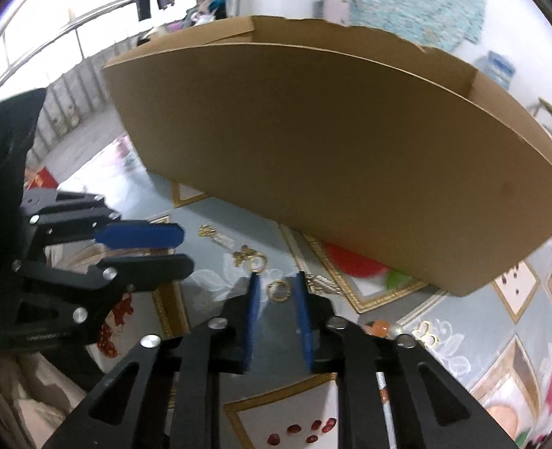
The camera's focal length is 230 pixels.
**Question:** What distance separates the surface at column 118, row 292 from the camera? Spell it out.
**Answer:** Eight centimetres.

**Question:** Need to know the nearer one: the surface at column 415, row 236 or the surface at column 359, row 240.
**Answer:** The surface at column 415, row 236.

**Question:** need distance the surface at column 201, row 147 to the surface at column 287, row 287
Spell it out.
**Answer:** Eight centimetres.

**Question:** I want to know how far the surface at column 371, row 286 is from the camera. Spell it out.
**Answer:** Ten centimetres.

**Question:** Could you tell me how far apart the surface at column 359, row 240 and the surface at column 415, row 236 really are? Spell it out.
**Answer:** Three centimetres.

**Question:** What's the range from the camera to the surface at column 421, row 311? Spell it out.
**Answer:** Ten centimetres.

